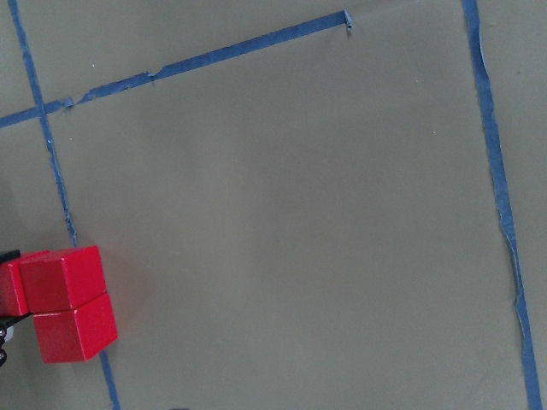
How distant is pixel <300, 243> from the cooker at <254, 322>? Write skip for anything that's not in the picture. skip
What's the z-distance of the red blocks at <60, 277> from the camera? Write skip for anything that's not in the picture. 35.5 cm
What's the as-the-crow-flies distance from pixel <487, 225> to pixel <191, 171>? 25.7 cm
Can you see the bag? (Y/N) N
